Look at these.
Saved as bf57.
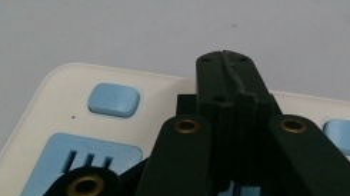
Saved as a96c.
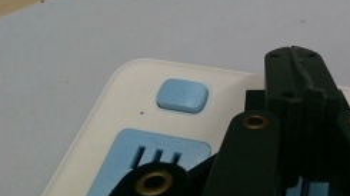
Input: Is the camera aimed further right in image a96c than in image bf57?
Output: No
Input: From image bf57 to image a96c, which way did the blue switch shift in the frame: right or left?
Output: Right
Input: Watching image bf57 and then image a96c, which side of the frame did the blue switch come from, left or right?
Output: Left
